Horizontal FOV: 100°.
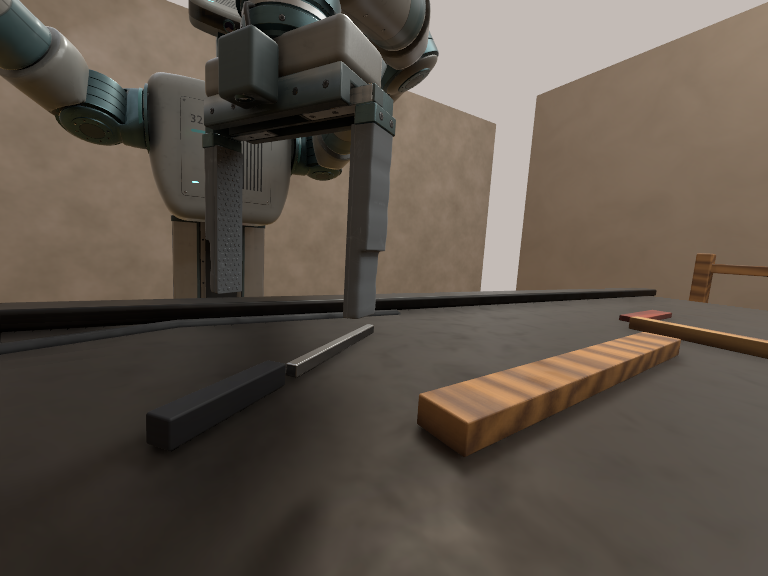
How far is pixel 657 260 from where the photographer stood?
2.282 m

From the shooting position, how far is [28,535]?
14.6 centimetres

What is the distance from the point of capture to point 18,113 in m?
1.715

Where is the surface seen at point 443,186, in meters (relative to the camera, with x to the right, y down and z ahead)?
(0.598, -1.019, 3.249)

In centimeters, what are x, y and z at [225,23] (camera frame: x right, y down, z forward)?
(-34.0, -56.8, 69.5)

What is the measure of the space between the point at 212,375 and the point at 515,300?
2.722 feet

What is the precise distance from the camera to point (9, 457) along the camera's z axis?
0.637ft

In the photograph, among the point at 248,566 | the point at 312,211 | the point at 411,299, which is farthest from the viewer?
the point at 312,211

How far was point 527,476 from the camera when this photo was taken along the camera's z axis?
205mm

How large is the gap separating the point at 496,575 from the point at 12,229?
2664mm

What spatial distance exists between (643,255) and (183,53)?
3401mm

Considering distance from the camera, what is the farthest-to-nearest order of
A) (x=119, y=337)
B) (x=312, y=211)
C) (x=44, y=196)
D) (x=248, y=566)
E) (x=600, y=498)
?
(x=312, y=211) > (x=44, y=196) > (x=119, y=337) > (x=600, y=498) > (x=248, y=566)

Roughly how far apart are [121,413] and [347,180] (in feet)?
8.737

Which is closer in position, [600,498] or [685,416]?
[600,498]

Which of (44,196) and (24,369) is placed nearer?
(24,369)

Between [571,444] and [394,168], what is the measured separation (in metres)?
2.946

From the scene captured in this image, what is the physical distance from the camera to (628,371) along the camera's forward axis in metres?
0.383

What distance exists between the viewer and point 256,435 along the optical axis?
231 mm

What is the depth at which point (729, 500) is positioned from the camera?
194mm

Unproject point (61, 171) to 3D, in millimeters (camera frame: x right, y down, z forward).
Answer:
(-1822, -658, 1828)

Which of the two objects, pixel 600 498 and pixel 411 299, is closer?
pixel 600 498

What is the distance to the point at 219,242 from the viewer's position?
0.879 feet

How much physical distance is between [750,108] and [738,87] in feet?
0.511
